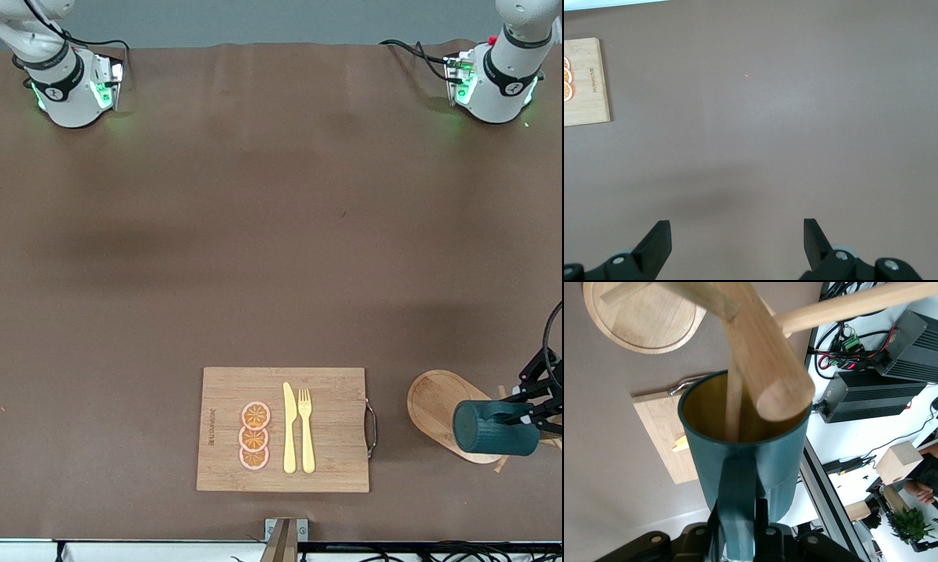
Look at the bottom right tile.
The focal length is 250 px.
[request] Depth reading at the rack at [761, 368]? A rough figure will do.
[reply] 4 inches
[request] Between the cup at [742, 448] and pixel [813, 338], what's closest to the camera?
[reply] the cup at [742, 448]
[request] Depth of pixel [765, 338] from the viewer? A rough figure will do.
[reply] 4 inches
